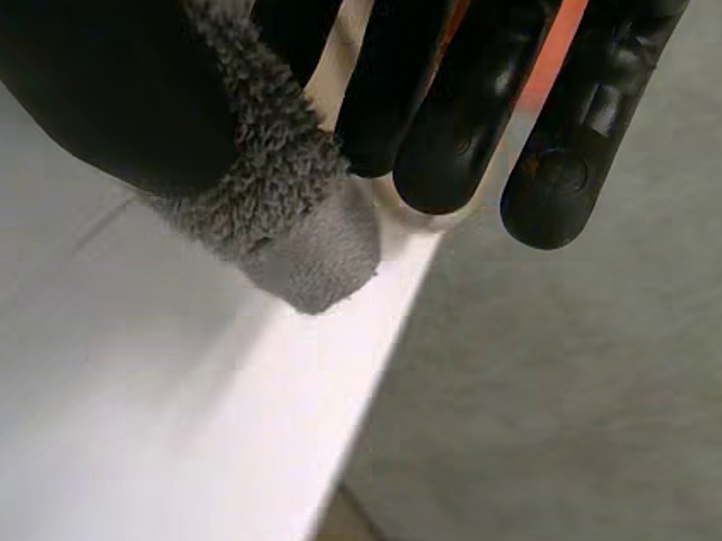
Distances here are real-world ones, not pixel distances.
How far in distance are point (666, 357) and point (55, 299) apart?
0.80 meters

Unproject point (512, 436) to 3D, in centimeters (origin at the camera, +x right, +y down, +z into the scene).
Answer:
(22.6, 24.6, 102.9)

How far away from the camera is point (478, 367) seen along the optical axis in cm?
96.9

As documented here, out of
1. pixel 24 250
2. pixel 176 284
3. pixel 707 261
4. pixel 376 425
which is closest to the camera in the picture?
pixel 24 250

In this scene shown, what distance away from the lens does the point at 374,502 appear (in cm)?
126.9

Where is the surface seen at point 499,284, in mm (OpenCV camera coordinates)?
(175, 16, 865)

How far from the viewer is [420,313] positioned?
0.94 m

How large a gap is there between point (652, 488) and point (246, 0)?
0.96 metres

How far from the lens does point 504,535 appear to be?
3.894 feet

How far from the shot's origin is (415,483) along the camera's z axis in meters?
1.19

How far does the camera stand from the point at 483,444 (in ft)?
3.49

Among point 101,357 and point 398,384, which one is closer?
point 101,357

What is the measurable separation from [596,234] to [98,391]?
67.1 centimetres

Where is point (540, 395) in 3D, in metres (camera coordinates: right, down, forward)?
(0.249, 0.173, 0.958)

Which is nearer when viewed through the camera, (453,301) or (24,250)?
(24,250)

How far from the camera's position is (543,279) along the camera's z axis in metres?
0.84

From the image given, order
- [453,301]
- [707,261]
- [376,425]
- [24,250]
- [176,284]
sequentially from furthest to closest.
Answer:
[376,425] > [453,301] > [707,261] > [176,284] > [24,250]

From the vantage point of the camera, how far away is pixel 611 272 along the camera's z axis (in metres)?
0.80

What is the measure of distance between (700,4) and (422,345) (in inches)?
22.11

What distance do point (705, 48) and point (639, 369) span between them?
417mm

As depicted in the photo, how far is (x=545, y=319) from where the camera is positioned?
2.874ft

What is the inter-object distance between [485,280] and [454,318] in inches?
3.28

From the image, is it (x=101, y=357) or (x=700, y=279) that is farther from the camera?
(x=700, y=279)
